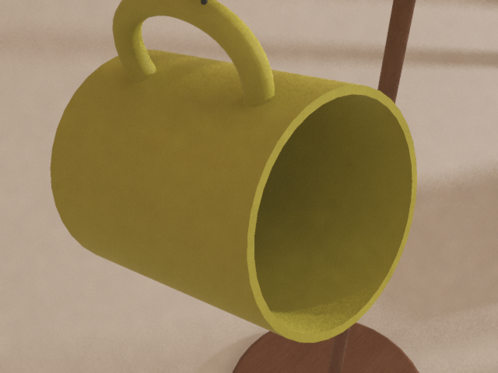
Measured in 3D, the distance from the spot at pixel (x=384, y=13) to the mug seen at (x=207, y=161) is 0.760 meters.
The z-distance from the camera to the mug seen at (x=207, y=161) is 0.280 meters.
Along the camera's viewing axis, the spot at pixel (x=212, y=147) is 0.280 meters out.
